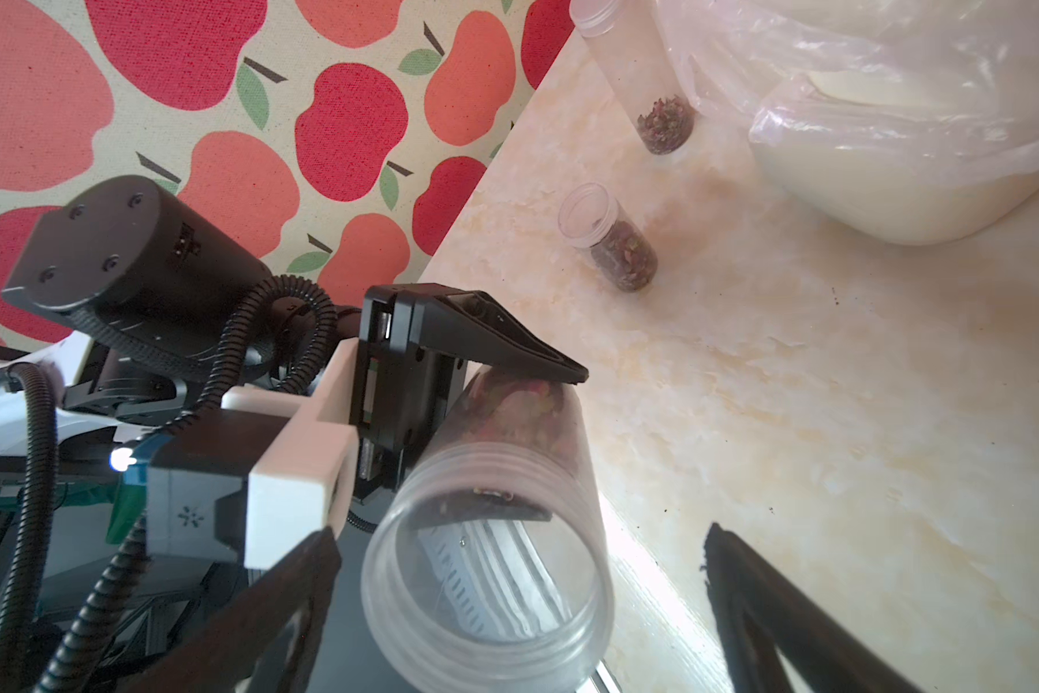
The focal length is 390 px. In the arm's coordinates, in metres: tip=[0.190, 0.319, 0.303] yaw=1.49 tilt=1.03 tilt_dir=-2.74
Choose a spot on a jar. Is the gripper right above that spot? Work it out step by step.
Jar: pixel (500, 480)
Going straight down, the gripper lands at: (538, 553)
Error right in the image ≈ -0.001 m
Error up in the image ≈ 0.017 m
Image right, in the arm's axes = (cos(yaw), sin(yaw)) = (cos(1.49), sin(1.49)) = (0.081, 0.997)
Image up, in the arm's axes = (-sin(yaw), cos(yaw)) = (-0.997, 0.081)
Move = error right · image right + error up · image up = -0.001 · (0.081, 0.997) + 0.017 · (-0.997, 0.081) = (-0.017, 0.000) m
Target = tip + move = (0.190, 0.319) + (-0.017, 0.000) = (0.173, 0.319) m
Distance to move = √((-0.017)² + 0.000²) = 0.017 m
Lined up (within 0.02 m)? 0.017 < 0.02, so yes
